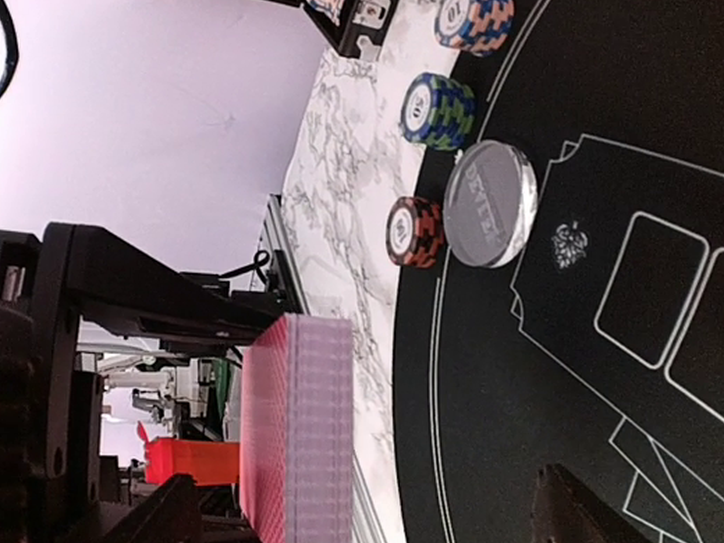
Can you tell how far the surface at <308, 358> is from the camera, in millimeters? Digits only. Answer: 112
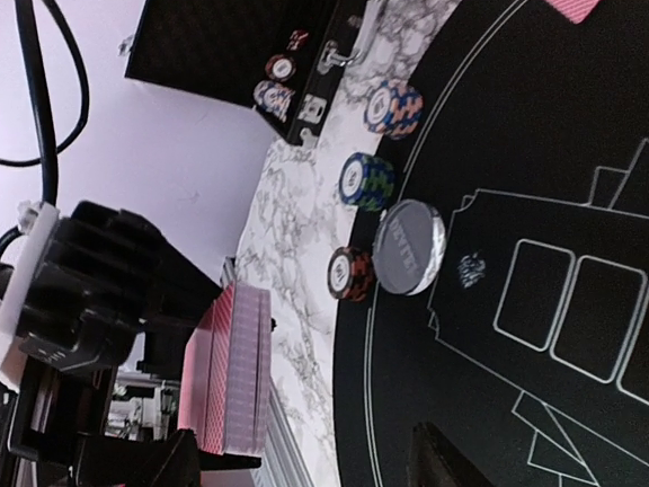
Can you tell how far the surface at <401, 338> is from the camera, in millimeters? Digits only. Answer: 239
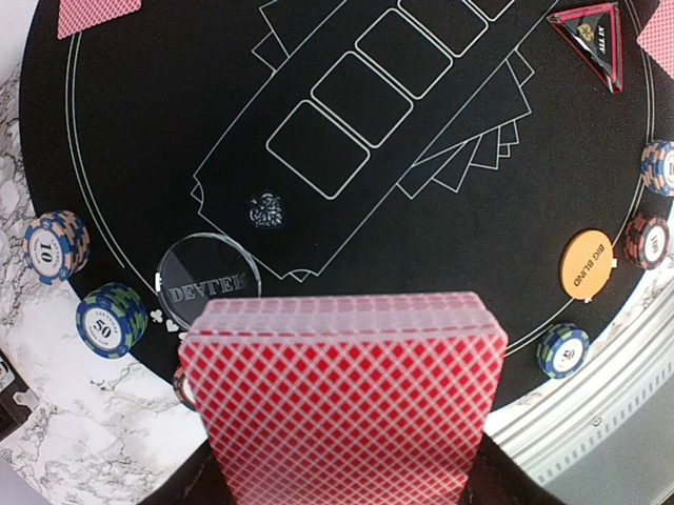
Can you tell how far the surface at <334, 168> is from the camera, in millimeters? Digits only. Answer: 179
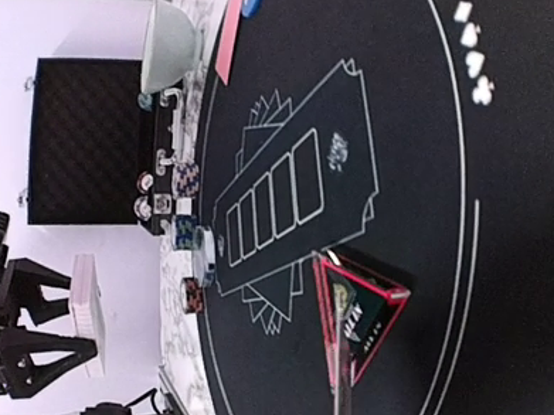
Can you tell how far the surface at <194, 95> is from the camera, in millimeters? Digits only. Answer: 589
